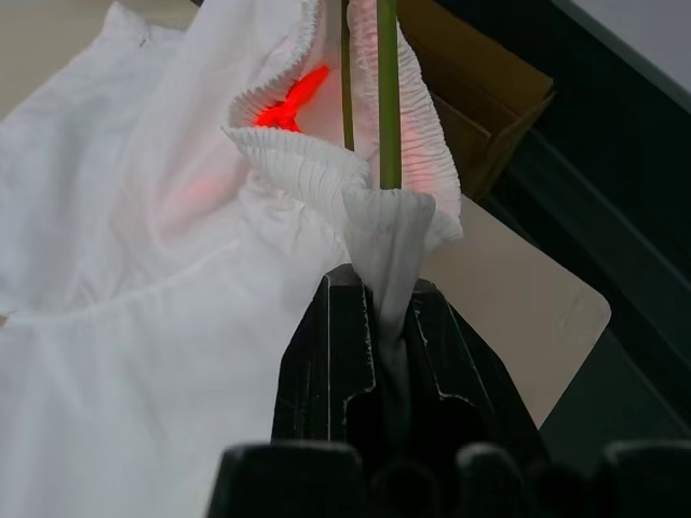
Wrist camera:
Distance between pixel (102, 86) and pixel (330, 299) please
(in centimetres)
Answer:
approx. 38.7 centimetres
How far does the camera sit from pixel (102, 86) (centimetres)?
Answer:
approx. 36.2 centimetres
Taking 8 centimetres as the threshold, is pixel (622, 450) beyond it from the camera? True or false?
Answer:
false
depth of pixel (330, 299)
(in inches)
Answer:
approx. 2.7 inches
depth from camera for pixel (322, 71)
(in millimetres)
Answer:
approx. 136 millimetres
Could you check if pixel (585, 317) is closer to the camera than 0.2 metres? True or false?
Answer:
false
